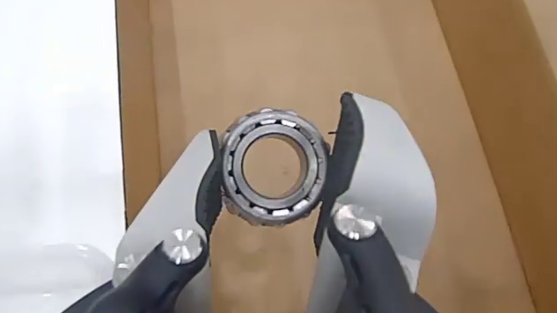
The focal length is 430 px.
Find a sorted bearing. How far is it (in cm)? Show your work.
Location: (289, 127)
Endpoints: (274, 109), (274, 225)
Span in pixels = 225 - 109 = 116 px
True span ≈ 3.4 cm
Distance = focal length · true span / span in pixels = 430 · 3.4 / 116 = 12.6 cm
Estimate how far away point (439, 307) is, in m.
0.23
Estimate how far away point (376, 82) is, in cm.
27.3
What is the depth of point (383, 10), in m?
0.29
